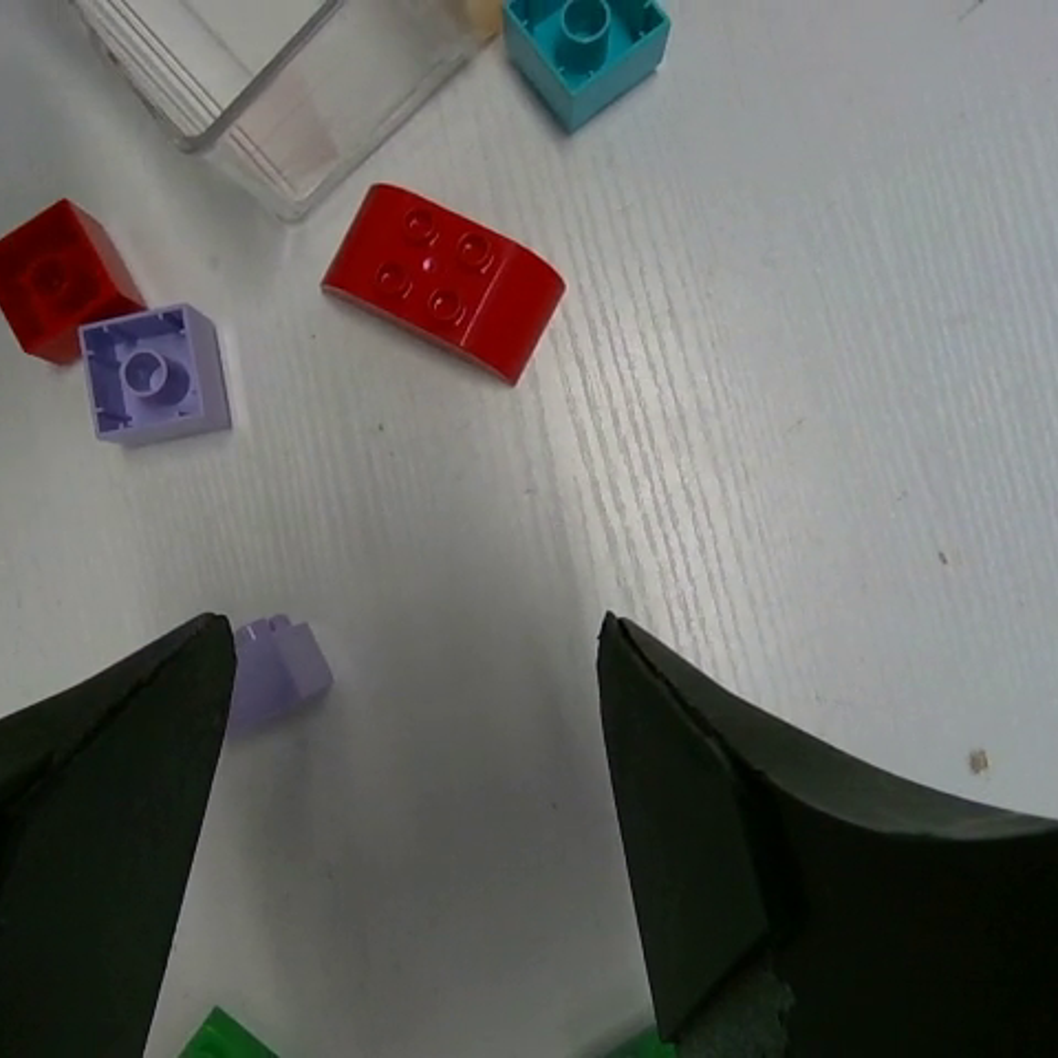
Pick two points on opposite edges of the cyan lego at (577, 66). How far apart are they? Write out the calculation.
Actual size ≈ 3.7 cm
Edges: (519, 66), (655, 66)
Apparent size = 655 - 519 = 136 px
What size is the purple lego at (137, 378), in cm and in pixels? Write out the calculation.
Actual size ≈ 3.6 cm
Edges: (88, 387), (220, 364)
Apparent size = sqrt((220 - 88)^2 + (387 - 364)^2) = 134 px
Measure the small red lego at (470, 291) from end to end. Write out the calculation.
Actual size ≈ 6.0 cm
Edges: (348, 230), (543, 328)
Apparent size = sqrt((543 - 348)^2 + (328 - 230)^2) = 218 px
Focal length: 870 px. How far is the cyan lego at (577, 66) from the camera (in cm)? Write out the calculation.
Depth = focal length * actual size / apparent size = 870 * 3.7 / 136 = 23.7 cm
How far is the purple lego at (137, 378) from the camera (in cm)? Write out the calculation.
Depth = focal length * actual size / apparent size = 870 * 3.6 / 134 = 23.4 cm
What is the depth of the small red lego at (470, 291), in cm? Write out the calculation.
Depth = focal length * actual size / apparent size = 870 * 6.0 / 218 = 23.9 cm
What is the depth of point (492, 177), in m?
0.246
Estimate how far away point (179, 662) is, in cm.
12.2
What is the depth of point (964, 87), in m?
0.233
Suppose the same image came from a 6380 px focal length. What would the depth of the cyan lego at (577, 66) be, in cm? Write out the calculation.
Depth = focal length * actual size / apparent size = 6380 * 3.7 / 136 = 173.6 cm
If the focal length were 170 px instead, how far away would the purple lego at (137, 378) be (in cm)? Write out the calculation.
Depth = focal length * actual size / apparent size = 170 * 3.6 / 134 = 4.6 cm
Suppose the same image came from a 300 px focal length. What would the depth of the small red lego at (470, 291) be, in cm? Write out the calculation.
Depth = focal length * actual size / apparent size = 300 * 6.0 / 218 = 8.3 cm
